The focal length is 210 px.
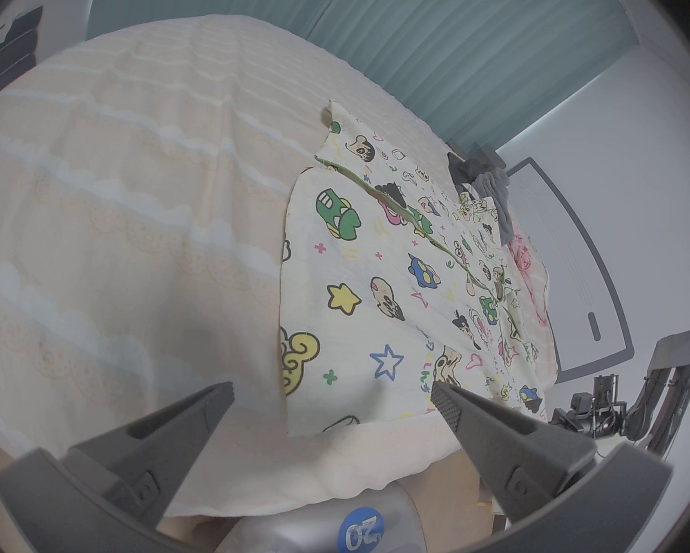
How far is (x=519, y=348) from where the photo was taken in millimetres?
318

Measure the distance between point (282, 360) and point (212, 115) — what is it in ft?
0.722

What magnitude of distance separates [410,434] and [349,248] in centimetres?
15.6

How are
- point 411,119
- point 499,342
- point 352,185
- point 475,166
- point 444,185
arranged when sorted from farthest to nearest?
point 411,119 > point 475,166 > point 444,185 > point 499,342 > point 352,185

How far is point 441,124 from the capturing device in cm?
138.0

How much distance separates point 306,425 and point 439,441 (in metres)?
0.144

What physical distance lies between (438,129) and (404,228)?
69.41 inches

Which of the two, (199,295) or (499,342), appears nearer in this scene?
(199,295)

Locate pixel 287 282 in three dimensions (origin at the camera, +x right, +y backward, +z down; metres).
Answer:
(-0.035, -0.126, 0.003)

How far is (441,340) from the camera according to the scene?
0.183 metres

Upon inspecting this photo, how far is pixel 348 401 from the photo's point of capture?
0.107 metres

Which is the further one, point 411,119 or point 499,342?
point 411,119

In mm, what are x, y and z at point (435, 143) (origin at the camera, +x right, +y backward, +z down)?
(421, -845, -611)

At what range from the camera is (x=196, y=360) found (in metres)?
0.080

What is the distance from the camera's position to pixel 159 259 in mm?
86

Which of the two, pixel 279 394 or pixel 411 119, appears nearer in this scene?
pixel 279 394

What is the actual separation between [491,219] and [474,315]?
0.406 meters

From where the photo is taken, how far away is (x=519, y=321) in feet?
1.287

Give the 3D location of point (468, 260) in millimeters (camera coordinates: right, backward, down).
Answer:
(213, -337, -28)

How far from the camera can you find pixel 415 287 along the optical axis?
200 mm

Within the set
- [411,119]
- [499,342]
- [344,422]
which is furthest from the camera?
[411,119]

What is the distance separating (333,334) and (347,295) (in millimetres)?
28

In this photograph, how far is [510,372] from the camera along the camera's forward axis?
28.5 cm
